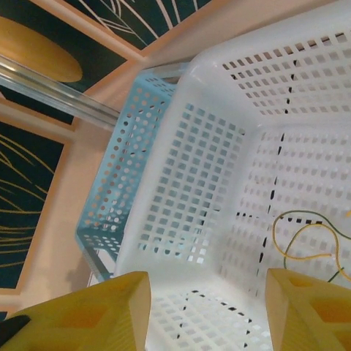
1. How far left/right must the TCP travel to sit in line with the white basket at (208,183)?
right 0.6 centimetres
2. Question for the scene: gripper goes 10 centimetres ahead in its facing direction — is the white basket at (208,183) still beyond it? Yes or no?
yes
